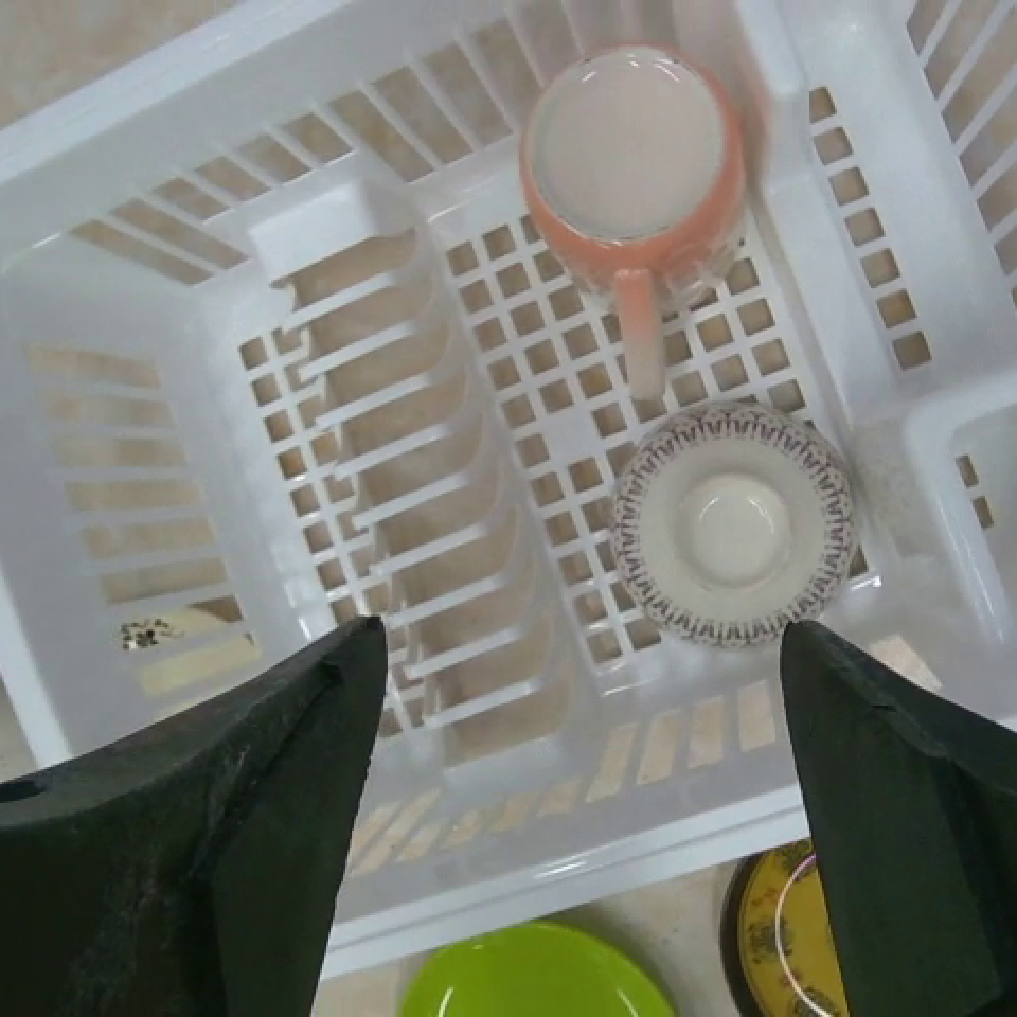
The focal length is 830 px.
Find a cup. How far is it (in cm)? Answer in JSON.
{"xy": [632, 143], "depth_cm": 29.7}
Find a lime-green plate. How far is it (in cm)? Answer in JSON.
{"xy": [537, 969], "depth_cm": 40.8}
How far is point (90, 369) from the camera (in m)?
0.37
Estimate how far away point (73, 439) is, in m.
0.35
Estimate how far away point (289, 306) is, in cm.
40.9
